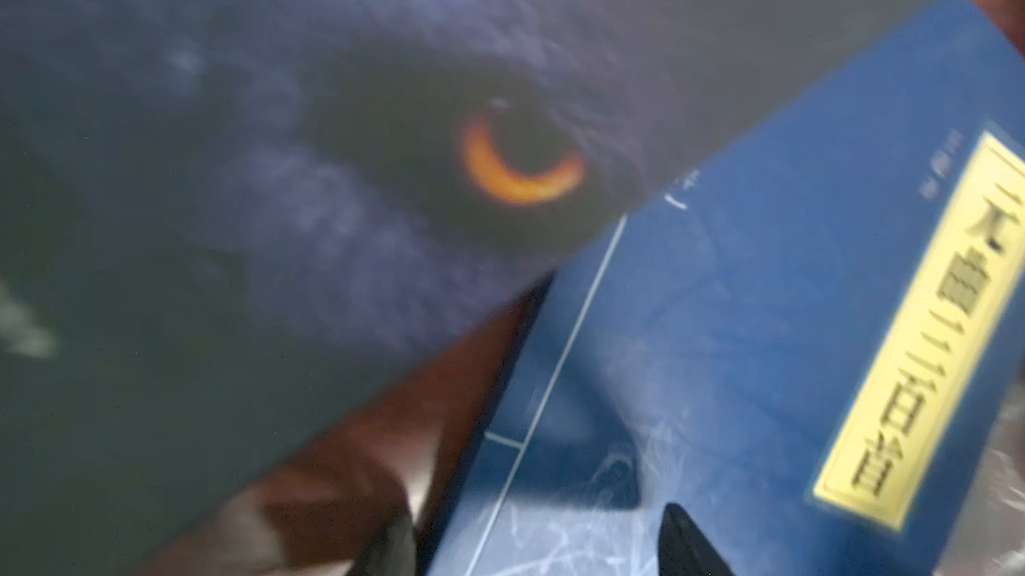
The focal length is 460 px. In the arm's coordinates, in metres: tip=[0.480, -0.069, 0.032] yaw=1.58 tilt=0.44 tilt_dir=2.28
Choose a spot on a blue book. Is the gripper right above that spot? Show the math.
Blue book: at (768, 363)
Where the gripper would land: (536, 524)
Gap right in the picture ≈ 0.052 m
Gap up in the picture ≈ 0.028 m
Picture right, in the arm's axes = (cos(yaw), sin(yaw)) = (cos(1.58), sin(1.58)) = (-0.009, 1.000)
Picture up, in the arm's axes = (-sin(yaw), cos(yaw)) = (-1.000, -0.009)
Move = gap right × picture right + gap up × picture up = 0.052 × (-0.009, 1.000) + 0.028 × (-1.000, -0.009) = (-0.028, 0.052) m
Goal = tip + move = (0.480, -0.069) + (-0.028, 0.052) = (0.452, -0.017) m
Distance to move = √((-0.028)² + 0.052²) = 0.059 m
Lined up (within 0.02 m)? 0.059 ≥ 0.02, so no
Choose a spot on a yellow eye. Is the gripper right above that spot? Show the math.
Yellow eye: at (517, 188)
Where the gripper would land: (536, 524)
Gap right in the picture ≈ -0.007 m
Gap up in the picture ≈ 0.065 m
Picture right, in the arm's axes = (cos(yaw), sin(yaw)) = (cos(1.58), sin(1.58)) = (-0.009, 1.000)
Picture up, in the arm's axes = (-sin(yaw), cos(yaw)) = (-1.000, -0.009)
Move = gap right × picture right + gap up × picture up = -0.007 × (-0.009, 1.000) + 0.065 × (-1.000, -0.009) = (-0.065, -0.008) m
Goal = tip + move = (0.480, -0.069) + (-0.065, -0.008) = (0.415, -0.077) m
Distance to move = √((-0.065)² + (-0.008)²) = 0.065 m
Lined up (within 0.02 m)? 0.065 ≥ 0.02, so no
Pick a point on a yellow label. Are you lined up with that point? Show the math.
Yellow label: at (1002, 203)
Where the gripper would land: (536, 524)
Gap right in the picture ≈ 0.118 m
Gap up in the picture ≈ 0.060 m
Picture right, in the arm's axes = (cos(yaw), sin(yaw)) = (cos(1.58), sin(1.58)) = (-0.009, 1.000)
Picture up, in the arm's axes = (-sin(yaw), cos(yaw)) = (-1.000, -0.009)
Move = gap right × picture right + gap up × picture up = 0.118 × (-0.009, 1.000) + 0.060 × (-1.000, -0.009) = (-0.061, 0.117) m
Goal = tip + move = (0.480, -0.069) + (-0.061, 0.117) = (0.419, 0.048) m
Distance to move = √((-0.061)² + 0.117²) = 0.132 m
Lined up (within 0.02 m)? 0.132 ≥ 0.02, so no
